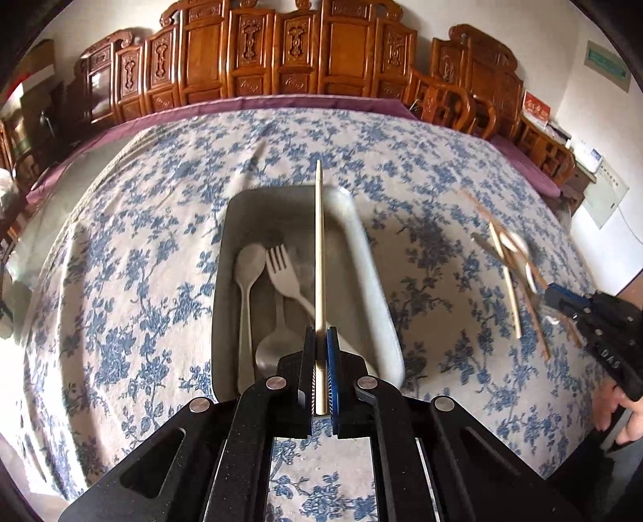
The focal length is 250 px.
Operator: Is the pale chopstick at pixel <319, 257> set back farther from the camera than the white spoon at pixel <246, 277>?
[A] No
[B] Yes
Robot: A
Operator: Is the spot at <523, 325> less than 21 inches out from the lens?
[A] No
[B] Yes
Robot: B
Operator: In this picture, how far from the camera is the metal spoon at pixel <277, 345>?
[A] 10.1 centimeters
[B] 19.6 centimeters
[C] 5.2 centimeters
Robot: B
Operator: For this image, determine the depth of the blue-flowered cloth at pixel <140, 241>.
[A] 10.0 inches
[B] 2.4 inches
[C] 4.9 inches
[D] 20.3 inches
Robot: A
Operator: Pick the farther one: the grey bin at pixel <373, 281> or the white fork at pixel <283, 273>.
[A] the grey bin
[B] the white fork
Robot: B
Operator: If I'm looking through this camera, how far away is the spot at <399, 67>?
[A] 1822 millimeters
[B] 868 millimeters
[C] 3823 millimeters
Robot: B
